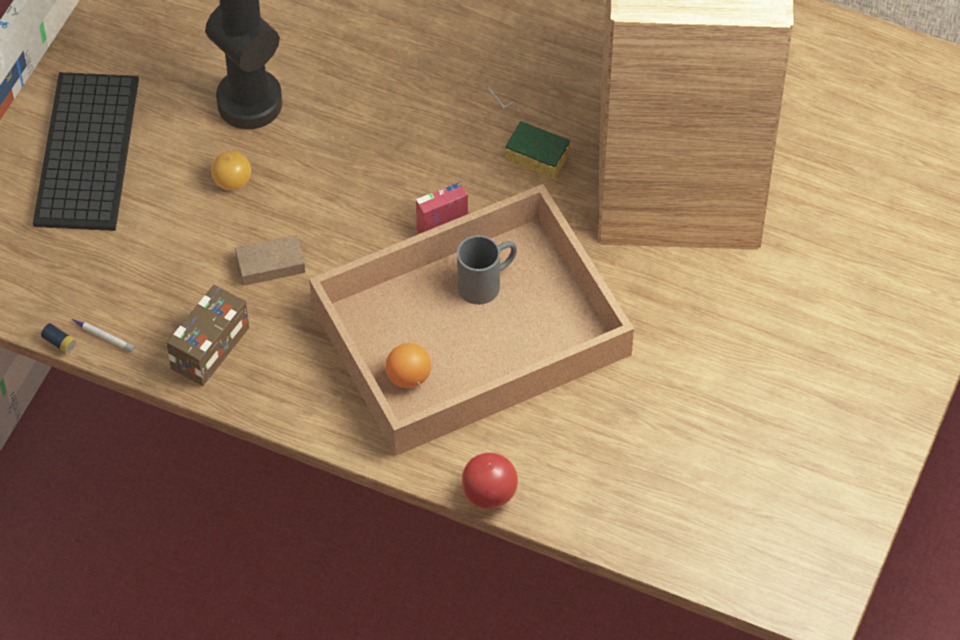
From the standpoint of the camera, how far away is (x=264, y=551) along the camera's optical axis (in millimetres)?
5026

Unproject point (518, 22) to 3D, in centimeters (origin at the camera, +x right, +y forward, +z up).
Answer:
(6.4, 474.7, 49.1)

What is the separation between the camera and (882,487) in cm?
426.4

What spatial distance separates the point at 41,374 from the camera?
520.0cm

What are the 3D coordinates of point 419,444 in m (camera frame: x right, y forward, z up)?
(-0.090, 4.300, -0.186)

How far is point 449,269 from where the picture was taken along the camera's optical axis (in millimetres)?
4474

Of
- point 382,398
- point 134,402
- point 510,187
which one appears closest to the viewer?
point 382,398

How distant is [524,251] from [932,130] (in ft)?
2.30

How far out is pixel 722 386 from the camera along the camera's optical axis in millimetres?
4361

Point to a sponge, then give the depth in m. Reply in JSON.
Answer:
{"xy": [537, 149], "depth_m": 4.557}

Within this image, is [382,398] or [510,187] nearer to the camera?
[382,398]

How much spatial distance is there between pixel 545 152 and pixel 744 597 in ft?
2.70

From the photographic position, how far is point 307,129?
15.178 ft

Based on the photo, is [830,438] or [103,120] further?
[103,120]

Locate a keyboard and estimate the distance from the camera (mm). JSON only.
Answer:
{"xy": [86, 151], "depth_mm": 4585}

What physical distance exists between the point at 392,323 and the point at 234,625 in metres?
0.80

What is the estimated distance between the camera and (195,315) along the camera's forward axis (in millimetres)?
4340

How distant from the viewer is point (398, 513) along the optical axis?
5.07 meters

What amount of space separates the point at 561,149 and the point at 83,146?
76.2cm
